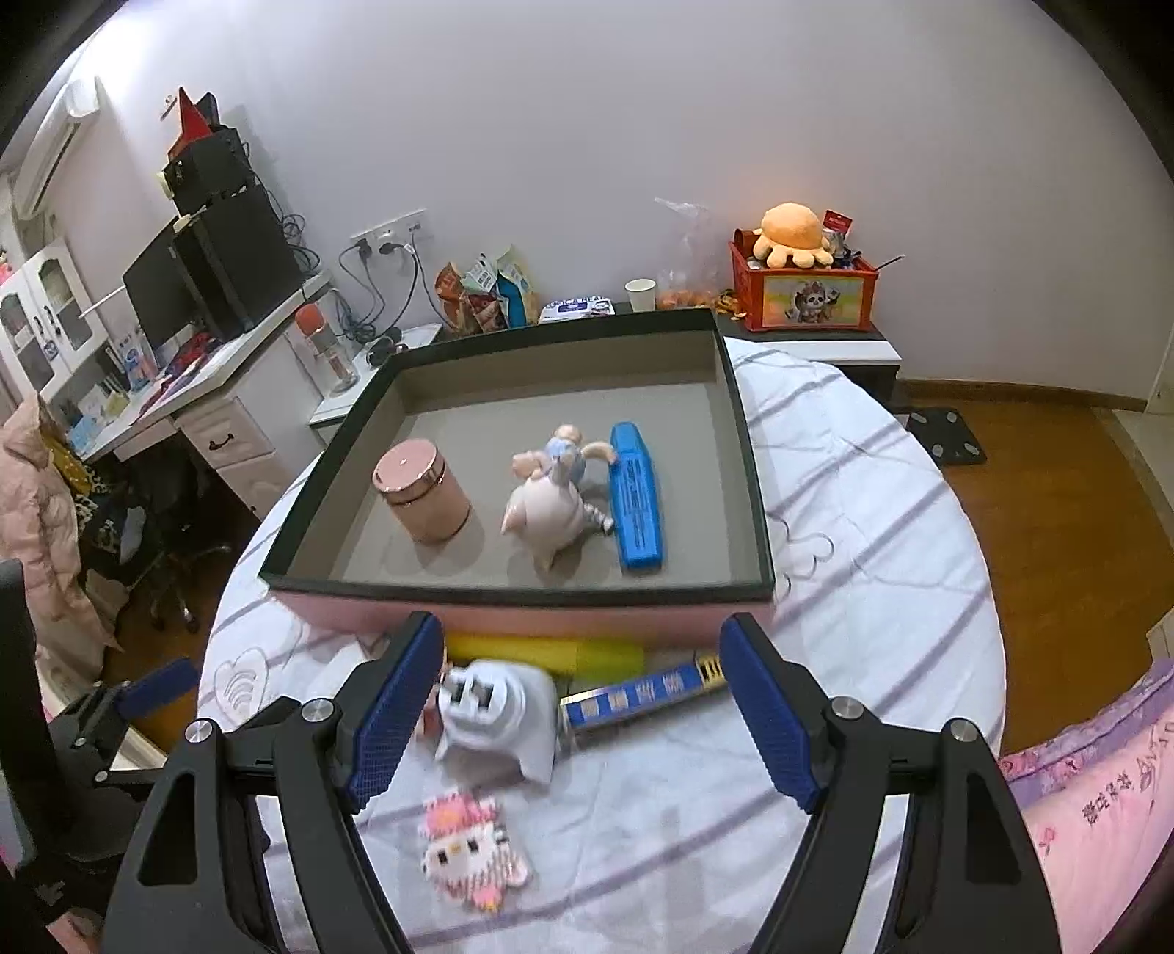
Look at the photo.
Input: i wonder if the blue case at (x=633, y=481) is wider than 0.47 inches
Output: Yep
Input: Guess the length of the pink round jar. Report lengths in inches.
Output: End to end, the pink round jar spans about 2.7 inches.
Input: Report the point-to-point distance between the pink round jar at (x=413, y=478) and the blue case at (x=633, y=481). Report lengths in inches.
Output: The 3D distance between the pink round jar at (x=413, y=478) and the blue case at (x=633, y=481) comes to 5.1 inches.
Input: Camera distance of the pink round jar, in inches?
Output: Looking through the camera, the pink round jar is about 9.8 inches away.
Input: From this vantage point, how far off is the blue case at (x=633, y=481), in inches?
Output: The camera sees the blue case at (x=633, y=481) at a depth of 10.4 inches.
